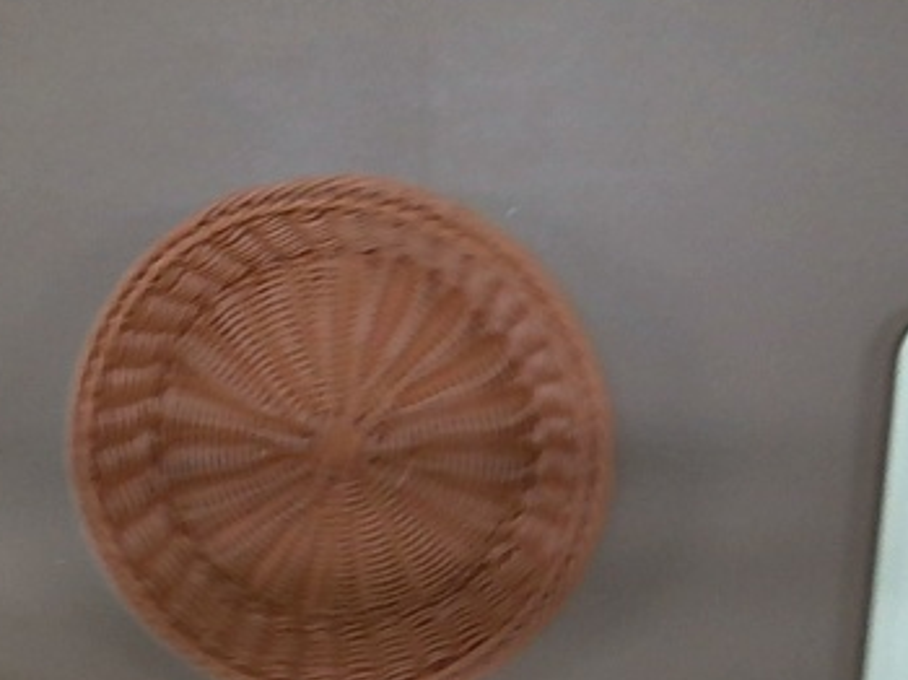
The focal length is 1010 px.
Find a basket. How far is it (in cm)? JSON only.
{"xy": [343, 421], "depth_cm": 58.3}
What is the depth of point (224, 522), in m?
0.600
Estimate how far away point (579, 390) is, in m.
0.522
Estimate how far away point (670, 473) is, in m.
0.586
